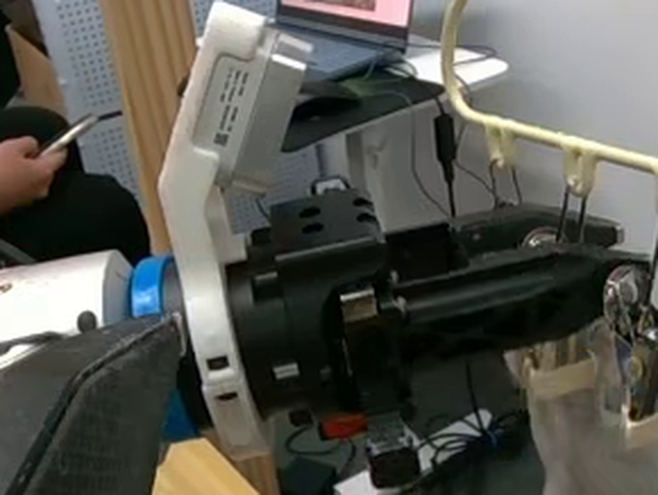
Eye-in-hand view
Given 0.6m, is the point at (454, 262) nearer the camera than that?
Yes
Please estimate how far the point at (123, 473) lies from the point at (616, 325).
0.172m
What depth does the camera see the point at (475, 273) at?
0.234m
The point at (5, 409) — depth?
0.079m
